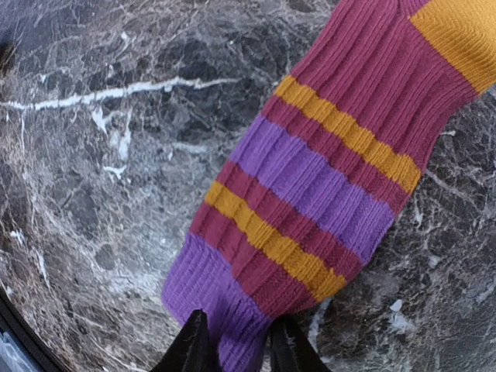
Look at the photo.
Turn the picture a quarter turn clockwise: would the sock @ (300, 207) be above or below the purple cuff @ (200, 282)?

Below.

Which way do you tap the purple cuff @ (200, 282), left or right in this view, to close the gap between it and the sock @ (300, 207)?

Right.

